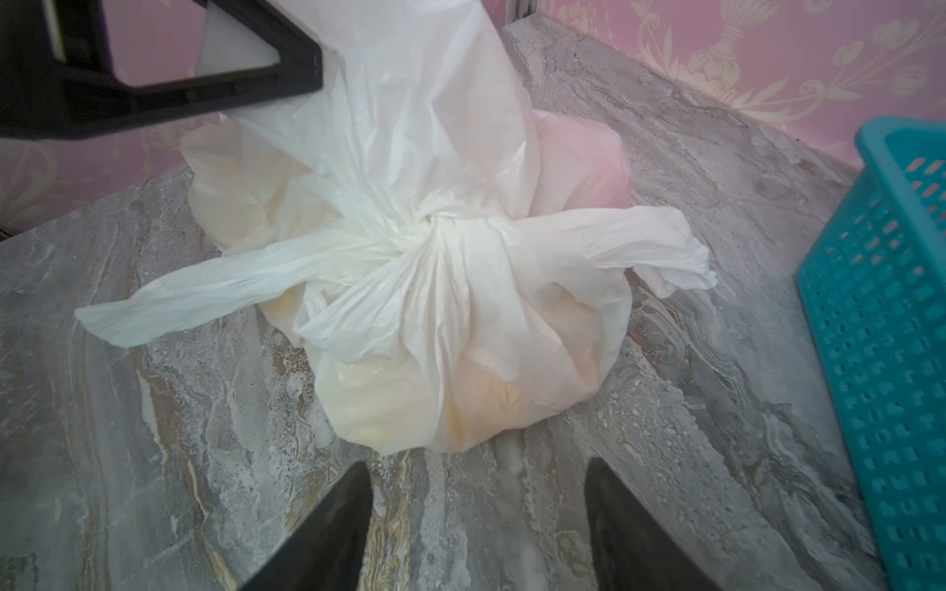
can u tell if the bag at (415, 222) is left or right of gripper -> Left, that's it.
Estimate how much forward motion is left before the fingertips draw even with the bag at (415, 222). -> Roughly 6.8 cm.
